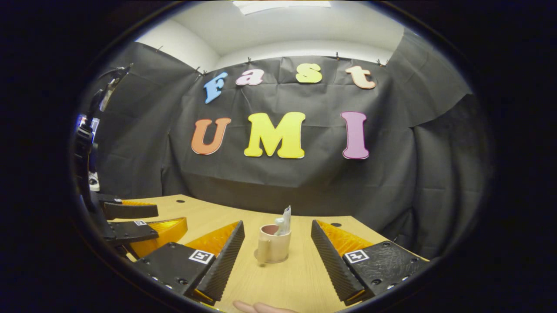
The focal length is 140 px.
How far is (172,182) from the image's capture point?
900 mm

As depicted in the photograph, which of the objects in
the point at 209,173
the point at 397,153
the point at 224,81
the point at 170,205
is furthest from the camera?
the point at 224,81

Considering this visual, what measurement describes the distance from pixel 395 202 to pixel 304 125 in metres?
0.735

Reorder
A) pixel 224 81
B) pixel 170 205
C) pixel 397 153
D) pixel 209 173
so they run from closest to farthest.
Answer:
1. pixel 170 205
2. pixel 397 153
3. pixel 209 173
4. pixel 224 81

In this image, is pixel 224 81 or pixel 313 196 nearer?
pixel 313 196

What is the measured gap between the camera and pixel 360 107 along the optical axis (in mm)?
699

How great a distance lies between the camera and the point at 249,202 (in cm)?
77.0

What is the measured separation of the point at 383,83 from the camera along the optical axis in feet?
2.139

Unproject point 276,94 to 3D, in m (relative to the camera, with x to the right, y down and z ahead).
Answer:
(-0.030, -0.522, 0.882)

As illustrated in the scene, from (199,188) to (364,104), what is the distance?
4.146 ft

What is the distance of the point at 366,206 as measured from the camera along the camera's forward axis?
1.990ft

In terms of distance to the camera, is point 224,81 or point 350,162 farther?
point 224,81

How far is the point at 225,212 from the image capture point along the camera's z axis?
24.21 inches

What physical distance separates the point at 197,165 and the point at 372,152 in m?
1.108

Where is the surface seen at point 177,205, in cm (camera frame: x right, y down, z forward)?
(-53.3, 26.9, 53.5)

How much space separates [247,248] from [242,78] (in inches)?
50.43

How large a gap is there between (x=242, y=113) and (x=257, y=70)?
52.1 centimetres

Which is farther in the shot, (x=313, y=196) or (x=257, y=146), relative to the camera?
(x=257, y=146)

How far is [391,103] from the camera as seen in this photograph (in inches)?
24.38

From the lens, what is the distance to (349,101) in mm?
745

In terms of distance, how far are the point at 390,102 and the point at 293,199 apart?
3.106 feet

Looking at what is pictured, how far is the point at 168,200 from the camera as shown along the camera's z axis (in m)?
0.579

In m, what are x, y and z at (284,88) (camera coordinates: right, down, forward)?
(0.032, -0.579, 0.882)
